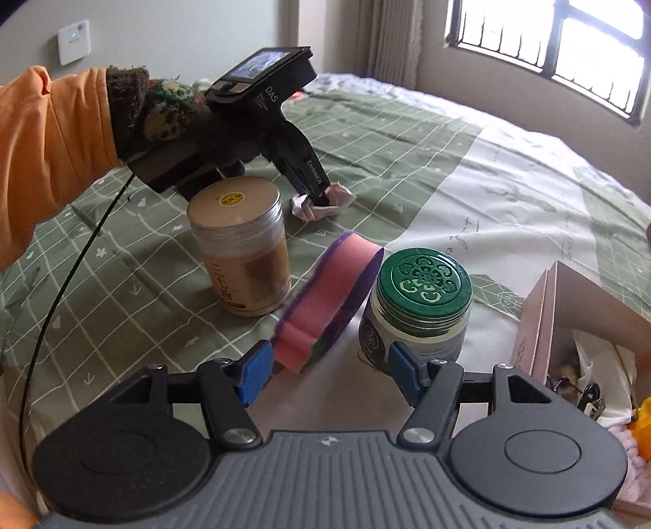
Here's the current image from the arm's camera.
Give me the depth of the surface at (423, 402). Measure in cm. Round it. Answer: ~7 centimeters
Calculate the distance from the surface at (424, 260) to the surface at (295, 365). Measure in cm. Round it. Answer: ~12 centimeters
Of the surface at (210, 416) and the surface at (295, 365), is the latter farther from the camera? Answer yes or no. Answer: Yes
